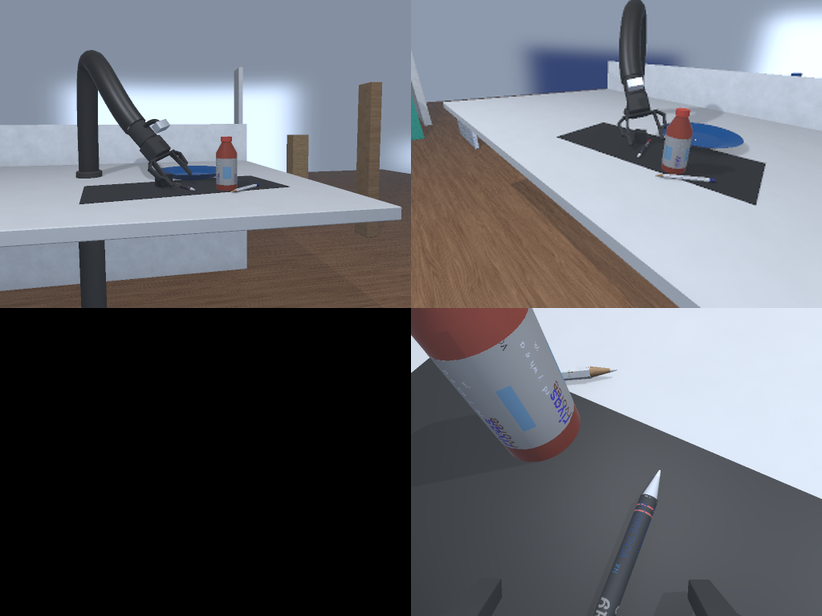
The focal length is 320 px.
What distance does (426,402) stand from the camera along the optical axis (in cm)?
27.4

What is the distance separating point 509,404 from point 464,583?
103 mm

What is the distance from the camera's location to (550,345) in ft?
0.93

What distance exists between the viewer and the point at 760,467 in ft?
0.58

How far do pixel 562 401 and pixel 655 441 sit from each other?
2.46 inches

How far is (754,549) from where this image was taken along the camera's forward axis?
154 millimetres

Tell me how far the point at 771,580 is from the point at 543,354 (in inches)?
6.16

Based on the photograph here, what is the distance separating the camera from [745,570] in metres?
0.15

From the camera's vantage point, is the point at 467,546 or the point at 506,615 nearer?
the point at 506,615

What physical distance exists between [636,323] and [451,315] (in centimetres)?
17.9

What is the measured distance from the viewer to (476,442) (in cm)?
23.4

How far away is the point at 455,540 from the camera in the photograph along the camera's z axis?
190mm

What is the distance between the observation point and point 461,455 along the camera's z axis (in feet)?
0.75

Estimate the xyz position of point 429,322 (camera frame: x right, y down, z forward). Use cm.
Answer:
(-7.7, -5.7, 12.9)

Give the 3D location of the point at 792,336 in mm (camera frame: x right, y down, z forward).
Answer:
(122, -87, 228)

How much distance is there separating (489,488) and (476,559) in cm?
4.8

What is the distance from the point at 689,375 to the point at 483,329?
14.3cm

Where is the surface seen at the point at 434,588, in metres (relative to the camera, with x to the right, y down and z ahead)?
(-0.104, 0.072, 0.176)

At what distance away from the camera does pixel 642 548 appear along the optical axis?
0.17 metres
